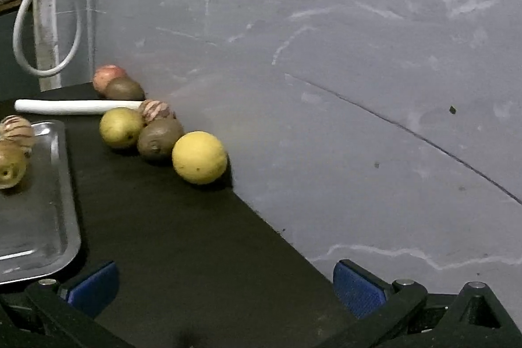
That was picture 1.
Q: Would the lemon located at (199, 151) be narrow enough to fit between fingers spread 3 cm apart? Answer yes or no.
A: No.
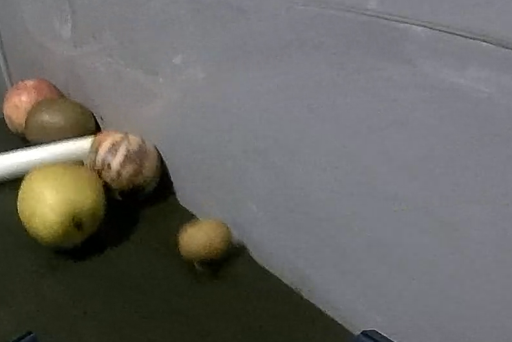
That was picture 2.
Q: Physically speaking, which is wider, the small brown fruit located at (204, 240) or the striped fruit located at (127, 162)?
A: The striped fruit.
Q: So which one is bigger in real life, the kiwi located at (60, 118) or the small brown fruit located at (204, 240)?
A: The kiwi.
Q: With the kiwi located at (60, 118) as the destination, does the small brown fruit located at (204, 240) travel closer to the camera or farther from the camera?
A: Farther.
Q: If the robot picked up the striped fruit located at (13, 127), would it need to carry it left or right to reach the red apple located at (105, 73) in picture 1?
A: Right.
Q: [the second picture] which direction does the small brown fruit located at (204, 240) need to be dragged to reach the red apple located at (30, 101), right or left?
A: Left.
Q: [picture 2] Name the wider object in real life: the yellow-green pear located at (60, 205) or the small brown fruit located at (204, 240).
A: The yellow-green pear.
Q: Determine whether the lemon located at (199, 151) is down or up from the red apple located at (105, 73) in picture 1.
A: Down.
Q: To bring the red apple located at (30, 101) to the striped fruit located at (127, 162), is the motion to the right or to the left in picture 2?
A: Right.
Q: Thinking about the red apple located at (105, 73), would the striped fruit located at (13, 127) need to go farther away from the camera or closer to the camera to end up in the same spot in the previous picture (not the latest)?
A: Farther.
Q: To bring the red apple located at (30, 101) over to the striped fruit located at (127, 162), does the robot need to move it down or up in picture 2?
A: Down.
